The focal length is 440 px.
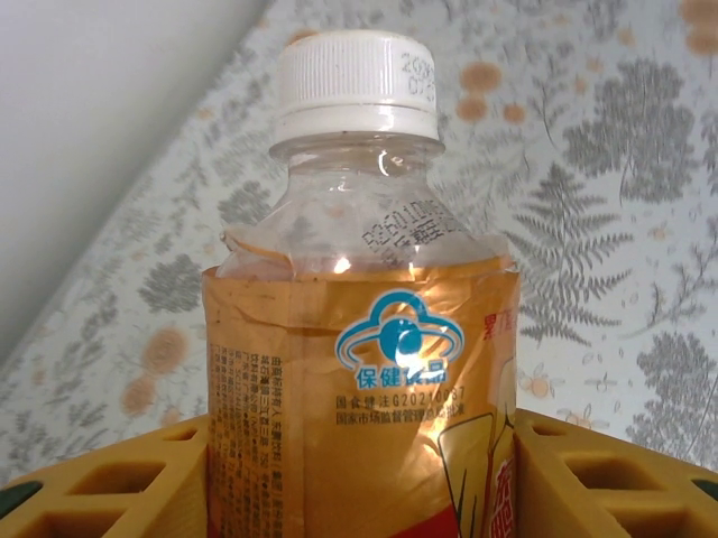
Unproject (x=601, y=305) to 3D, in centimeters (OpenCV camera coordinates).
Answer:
(18.5, 2.7, 32.8)

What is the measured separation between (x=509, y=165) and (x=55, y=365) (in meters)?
0.437

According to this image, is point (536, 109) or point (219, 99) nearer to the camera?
point (536, 109)

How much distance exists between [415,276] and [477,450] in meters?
0.029

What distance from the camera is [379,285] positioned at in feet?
0.209

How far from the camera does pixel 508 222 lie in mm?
367

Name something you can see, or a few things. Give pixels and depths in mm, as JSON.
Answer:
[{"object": "orange-labelled bottle", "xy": [359, 336], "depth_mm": 63}]

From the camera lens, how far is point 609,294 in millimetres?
330

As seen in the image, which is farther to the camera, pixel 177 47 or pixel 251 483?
pixel 177 47

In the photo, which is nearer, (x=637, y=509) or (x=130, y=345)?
(x=637, y=509)

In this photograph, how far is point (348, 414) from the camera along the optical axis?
0.206 feet

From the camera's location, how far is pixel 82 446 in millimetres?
352

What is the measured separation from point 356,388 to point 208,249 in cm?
36.9

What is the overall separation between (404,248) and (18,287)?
490 mm

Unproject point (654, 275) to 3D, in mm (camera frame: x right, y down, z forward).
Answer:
(227, 4, 330)

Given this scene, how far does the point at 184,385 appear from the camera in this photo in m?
0.358

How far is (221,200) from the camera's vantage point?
0.425 meters

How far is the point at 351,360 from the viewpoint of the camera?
0.207 feet
